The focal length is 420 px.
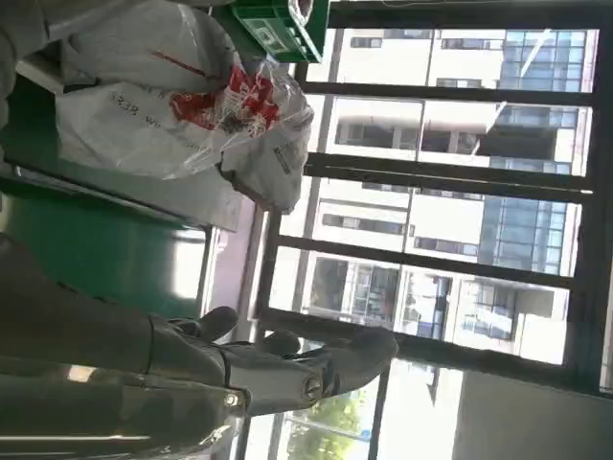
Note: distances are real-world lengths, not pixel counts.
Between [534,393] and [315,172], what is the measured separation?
2.192 metres

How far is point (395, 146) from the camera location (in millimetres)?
3298

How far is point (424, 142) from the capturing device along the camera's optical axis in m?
3.232

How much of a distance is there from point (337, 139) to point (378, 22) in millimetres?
1011

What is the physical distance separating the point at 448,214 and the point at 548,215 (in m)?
0.652

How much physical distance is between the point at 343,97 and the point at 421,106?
0.634 metres

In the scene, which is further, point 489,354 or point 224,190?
point 489,354

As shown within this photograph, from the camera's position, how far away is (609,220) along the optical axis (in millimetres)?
2835

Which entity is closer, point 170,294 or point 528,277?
point 170,294

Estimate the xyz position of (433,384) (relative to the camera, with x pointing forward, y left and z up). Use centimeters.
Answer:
(297.3, -89.7, -110.0)

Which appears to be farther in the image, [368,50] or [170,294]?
[368,50]

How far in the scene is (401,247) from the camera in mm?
3182

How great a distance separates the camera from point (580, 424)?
265.6 cm

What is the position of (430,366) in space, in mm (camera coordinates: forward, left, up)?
(2995, -882, -977)

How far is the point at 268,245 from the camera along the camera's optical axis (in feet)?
10.716

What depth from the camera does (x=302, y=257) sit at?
11.020 feet

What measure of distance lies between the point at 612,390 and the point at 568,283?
712mm

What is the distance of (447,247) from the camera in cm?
310.3

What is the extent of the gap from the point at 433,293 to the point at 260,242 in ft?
4.388

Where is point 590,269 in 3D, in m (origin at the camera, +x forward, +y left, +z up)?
(2.836, -1.889, -0.265)

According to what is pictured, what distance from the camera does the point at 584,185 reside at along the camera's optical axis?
2.898 metres
